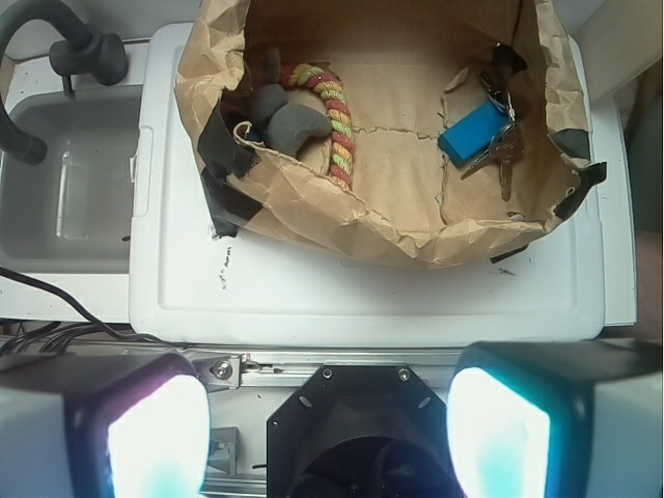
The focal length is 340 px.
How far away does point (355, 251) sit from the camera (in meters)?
0.190

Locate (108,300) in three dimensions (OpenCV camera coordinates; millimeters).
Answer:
(-185, 42, 299)

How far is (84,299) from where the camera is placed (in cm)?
30.1

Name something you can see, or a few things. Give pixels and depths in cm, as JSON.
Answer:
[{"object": "grey sink", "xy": [62, 187], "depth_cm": 37.6}]

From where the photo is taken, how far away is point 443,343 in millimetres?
279

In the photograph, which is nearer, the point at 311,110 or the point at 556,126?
the point at 556,126

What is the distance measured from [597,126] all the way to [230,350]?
38.9 cm

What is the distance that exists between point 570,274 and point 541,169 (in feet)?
0.317

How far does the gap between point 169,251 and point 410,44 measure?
28.0 cm

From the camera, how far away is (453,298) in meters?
0.282

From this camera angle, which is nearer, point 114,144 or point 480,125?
point 480,125

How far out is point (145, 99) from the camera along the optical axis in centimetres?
30.6

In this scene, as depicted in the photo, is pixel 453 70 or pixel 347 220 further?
pixel 453 70

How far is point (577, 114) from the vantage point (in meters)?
0.186

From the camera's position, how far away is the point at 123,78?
12.60 inches

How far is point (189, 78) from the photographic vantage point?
0.204m

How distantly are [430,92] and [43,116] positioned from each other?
1.294 ft

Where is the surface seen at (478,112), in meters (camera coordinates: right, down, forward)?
(0.138, -0.119, 0.281)
